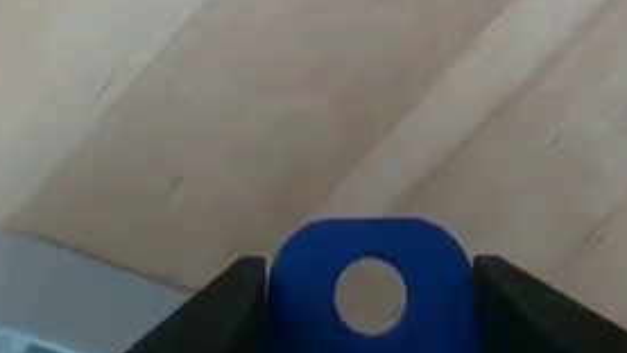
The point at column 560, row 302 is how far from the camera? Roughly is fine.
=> The depth is 4 inches.
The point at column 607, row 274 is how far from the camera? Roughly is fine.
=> The depth is 6 inches.
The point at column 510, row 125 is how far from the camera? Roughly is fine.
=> The depth is 6 inches.
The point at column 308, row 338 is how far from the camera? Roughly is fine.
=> The depth is 4 inches.
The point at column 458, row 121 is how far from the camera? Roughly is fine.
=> The depth is 6 inches.
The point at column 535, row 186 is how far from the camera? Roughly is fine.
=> The depth is 6 inches.
